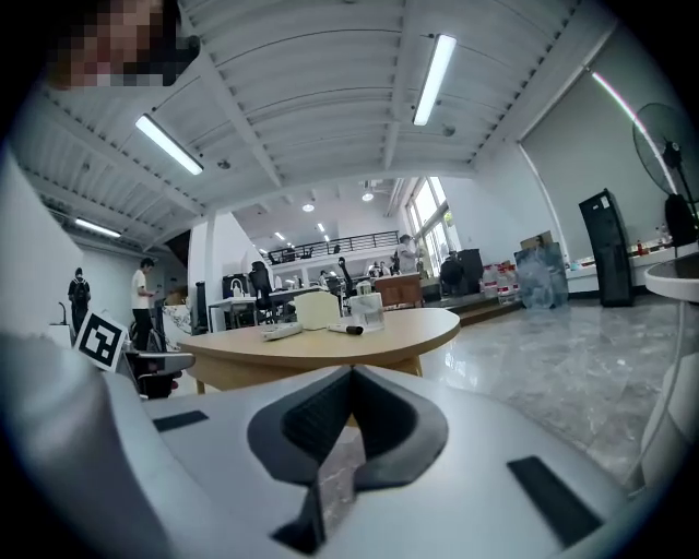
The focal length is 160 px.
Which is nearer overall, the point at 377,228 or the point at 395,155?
the point at 395,155

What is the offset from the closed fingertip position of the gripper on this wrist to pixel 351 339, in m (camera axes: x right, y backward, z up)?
(0.007, -0.176, -0.046)

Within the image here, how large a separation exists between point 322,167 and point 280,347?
3220 millimetres

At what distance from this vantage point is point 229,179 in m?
2.275

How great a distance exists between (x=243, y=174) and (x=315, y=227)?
4177 mm

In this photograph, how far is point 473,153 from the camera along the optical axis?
2.319 metres

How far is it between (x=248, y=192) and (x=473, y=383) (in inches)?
156.63

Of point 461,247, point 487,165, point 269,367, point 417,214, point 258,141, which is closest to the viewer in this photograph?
point 269,367

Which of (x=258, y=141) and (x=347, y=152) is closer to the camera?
(x=258, y=141)

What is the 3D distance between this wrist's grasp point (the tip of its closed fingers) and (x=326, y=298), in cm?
38.2

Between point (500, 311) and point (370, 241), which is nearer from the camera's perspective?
point (500, 311)

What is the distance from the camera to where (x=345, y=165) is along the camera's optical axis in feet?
8.594

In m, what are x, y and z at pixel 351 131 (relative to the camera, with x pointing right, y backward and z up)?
(-0.003, -1.925, 2.243)

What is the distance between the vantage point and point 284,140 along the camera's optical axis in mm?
1870

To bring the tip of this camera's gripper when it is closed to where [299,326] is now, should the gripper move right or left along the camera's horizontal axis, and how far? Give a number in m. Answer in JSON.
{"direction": "left", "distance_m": 0.136}

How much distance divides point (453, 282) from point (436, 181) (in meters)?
3.994

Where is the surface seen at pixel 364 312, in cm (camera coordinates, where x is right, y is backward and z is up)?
(2.6, -32.5, -5.9)

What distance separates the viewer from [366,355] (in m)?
0.191

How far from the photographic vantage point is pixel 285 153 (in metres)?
2.110

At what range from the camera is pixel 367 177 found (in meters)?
2.678

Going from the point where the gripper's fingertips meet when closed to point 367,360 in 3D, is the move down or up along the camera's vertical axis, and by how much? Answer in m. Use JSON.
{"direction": "down", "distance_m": 0.042}

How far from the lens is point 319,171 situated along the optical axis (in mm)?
2624

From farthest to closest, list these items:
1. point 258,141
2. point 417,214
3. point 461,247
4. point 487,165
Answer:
point 417,214 → point 461,247 → point 487,165 → point 258,141

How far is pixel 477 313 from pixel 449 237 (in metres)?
3.777

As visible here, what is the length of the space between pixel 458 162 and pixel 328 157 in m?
2.645

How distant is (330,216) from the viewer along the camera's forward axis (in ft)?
20.928

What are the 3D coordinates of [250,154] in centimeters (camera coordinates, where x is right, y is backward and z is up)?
(-155.9, -192.8, 199.7)
